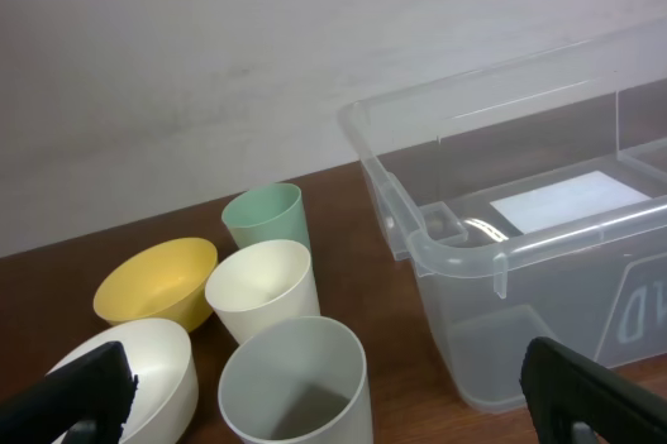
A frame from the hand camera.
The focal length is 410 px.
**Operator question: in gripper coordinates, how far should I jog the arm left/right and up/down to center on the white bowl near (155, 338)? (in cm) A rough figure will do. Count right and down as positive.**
[-14, 16]

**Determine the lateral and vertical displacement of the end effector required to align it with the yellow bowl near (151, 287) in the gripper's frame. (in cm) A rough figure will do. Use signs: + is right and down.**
[-19, 18]

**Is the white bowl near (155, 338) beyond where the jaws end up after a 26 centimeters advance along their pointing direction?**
no

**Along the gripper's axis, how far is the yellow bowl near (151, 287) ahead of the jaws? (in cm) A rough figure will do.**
28

